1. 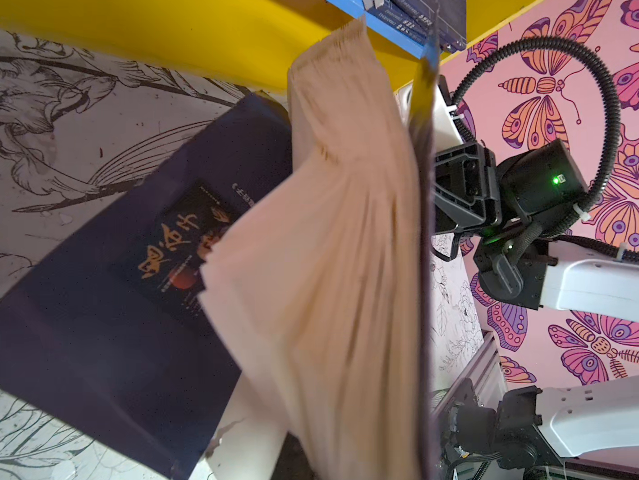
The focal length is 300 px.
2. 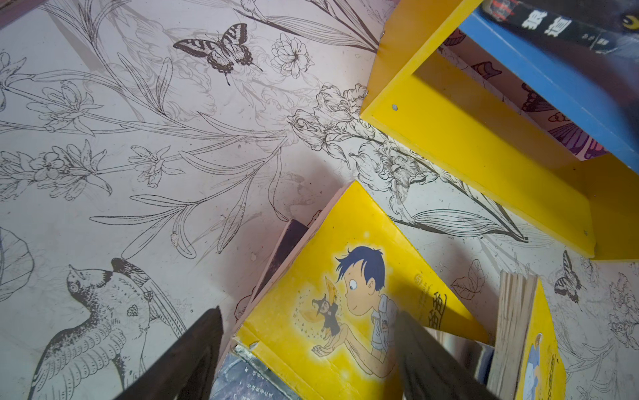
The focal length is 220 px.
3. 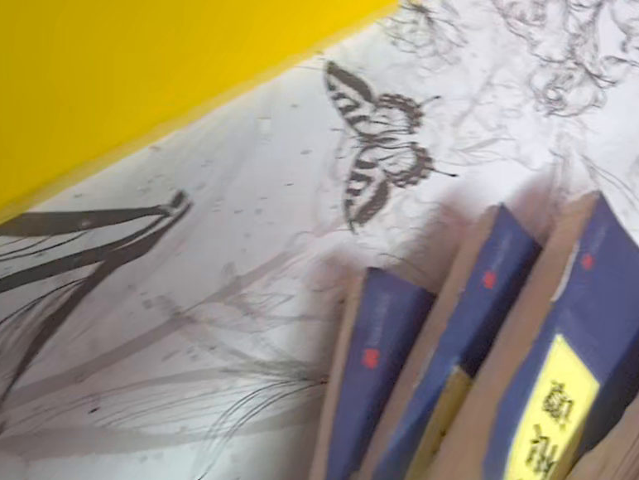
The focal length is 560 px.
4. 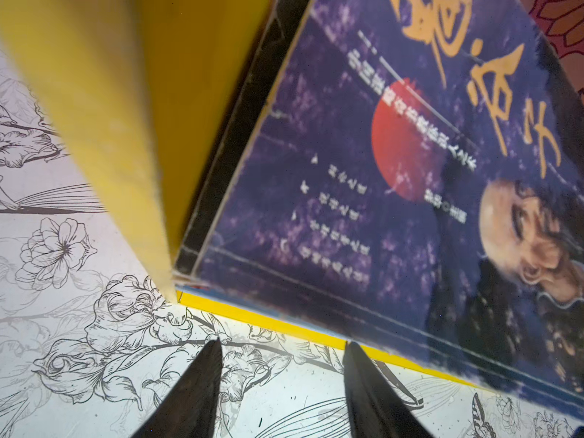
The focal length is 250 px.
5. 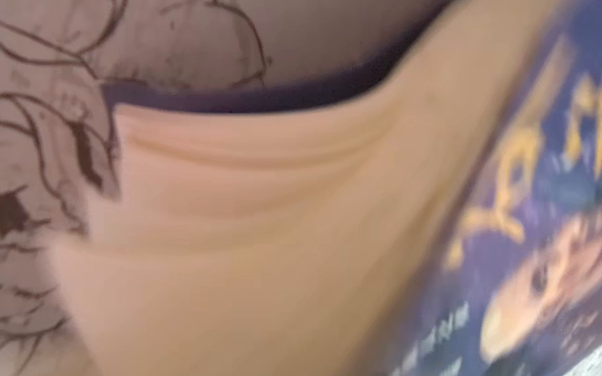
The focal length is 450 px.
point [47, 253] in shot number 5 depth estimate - 0.081 meters
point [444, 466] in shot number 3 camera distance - 0.191 meters
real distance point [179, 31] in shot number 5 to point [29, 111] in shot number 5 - 0.029 meters
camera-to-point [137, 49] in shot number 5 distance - 0.077 meters
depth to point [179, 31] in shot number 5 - 0.079 meters
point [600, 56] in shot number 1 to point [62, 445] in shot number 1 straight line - 0.871 meters
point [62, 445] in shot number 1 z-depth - 0.194 meters
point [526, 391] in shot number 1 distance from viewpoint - 0.412 meters
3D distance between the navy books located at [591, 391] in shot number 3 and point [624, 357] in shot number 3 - 0.029 meters
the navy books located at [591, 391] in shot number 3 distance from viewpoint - 0.221 meters
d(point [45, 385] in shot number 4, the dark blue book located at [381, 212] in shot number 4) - 0.289 meters
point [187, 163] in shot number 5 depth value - 0.086 meters
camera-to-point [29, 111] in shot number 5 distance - 0.071 meters
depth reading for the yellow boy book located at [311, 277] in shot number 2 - 0.171 meters
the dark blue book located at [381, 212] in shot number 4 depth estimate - 0.080 meters
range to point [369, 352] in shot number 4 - 0.315 meters
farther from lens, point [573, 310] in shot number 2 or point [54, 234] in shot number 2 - Point [573, 310] in shot number 2
